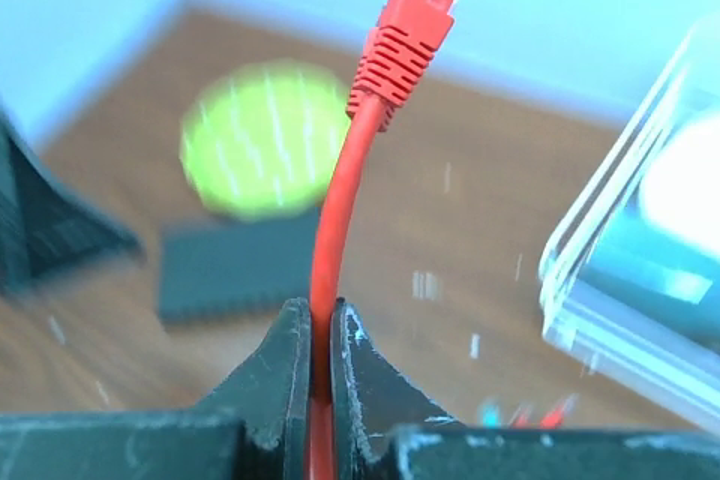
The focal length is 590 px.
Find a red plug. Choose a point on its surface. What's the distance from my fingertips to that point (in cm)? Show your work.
Where the fingertips would meet: at (321, 311), depth: about 14.9 cm
Red plug: at (413, 27), depth: about 12.2 cm
Ahead = object depth - fingertip depth = 12.2 - 14.9 = -2.7 cm
Right of the fingertips: about 1.9 cm
Down from the fingertips: about -6.2 cm
Total distance = sqrt(ahead^2 + right^2 + down^2) = sqrt((-2.7)^2 + 1.9^2 + (-6.2)^2) = 7.0 cm
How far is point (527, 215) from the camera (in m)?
0.571
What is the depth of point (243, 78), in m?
0.731
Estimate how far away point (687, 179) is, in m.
0.494
